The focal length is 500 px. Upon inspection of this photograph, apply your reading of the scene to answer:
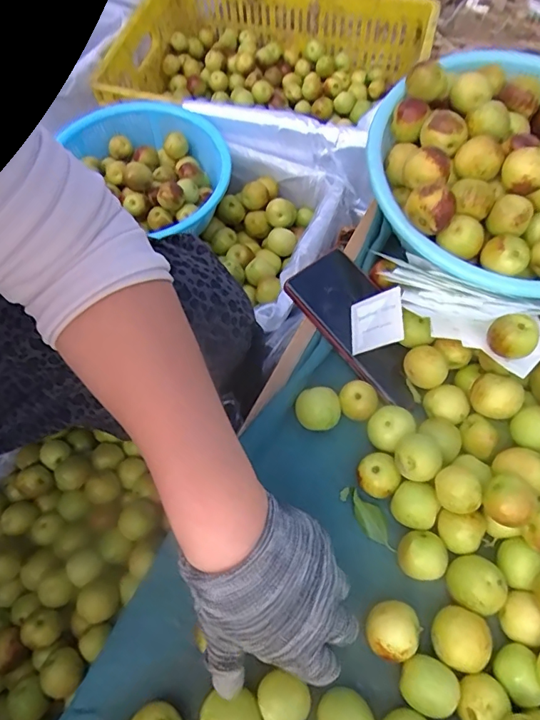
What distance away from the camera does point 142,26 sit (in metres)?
0.854

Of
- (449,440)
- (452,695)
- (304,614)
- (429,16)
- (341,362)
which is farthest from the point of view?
(429,16)

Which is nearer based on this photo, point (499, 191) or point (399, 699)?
point (399, 699)

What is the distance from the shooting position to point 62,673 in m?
0.479

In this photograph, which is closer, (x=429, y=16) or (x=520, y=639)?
(x=520, y=639)

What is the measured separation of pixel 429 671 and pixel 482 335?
0.245 meters

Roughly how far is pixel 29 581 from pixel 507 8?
5.560 ft

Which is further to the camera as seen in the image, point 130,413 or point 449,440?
point 449,440

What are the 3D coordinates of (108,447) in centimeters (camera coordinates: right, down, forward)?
(-19.5, 10.5, 60.3)

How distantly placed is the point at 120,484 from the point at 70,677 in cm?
18.6

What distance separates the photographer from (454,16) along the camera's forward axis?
1.279m

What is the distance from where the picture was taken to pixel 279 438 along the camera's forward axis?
440 millimetres

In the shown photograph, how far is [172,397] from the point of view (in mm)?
293

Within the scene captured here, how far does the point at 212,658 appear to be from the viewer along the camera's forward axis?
12.12 inches

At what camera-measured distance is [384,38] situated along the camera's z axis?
2.911 feet

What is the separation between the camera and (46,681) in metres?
0.474

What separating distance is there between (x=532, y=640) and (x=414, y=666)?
8.4 centimetres

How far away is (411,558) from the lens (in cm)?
38.0

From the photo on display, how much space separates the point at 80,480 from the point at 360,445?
32.6 centimetres

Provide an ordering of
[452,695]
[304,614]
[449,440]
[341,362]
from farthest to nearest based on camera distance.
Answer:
[341,362] > [449,440] > [452,695] > [304,614]

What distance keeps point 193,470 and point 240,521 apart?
0.038 meters

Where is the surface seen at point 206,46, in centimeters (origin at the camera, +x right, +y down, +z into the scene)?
(-13.0, -63.9, 98.2)

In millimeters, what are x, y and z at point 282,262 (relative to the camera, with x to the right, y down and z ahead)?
(19, -145, 725)
